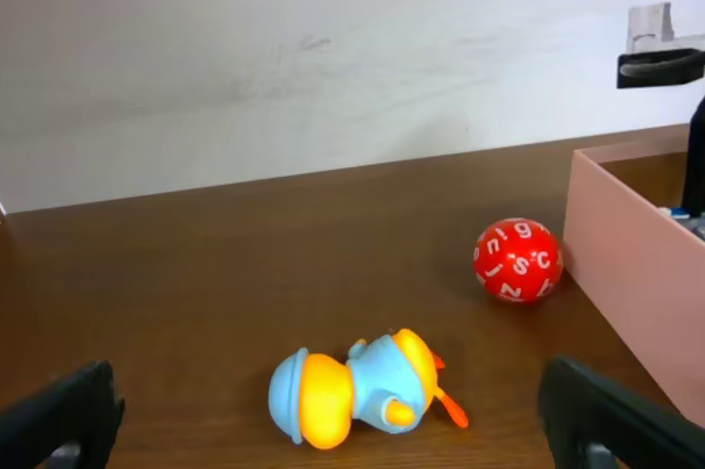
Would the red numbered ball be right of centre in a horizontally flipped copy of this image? no
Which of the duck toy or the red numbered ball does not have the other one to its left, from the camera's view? the duck toy
